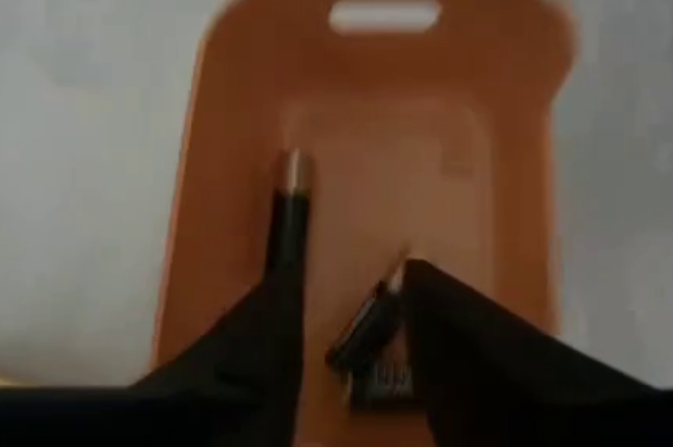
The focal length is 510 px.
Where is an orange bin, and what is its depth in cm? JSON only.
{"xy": [510, 146], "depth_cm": 16.2}
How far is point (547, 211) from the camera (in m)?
0.138
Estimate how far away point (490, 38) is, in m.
0.155
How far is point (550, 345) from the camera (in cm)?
6.8
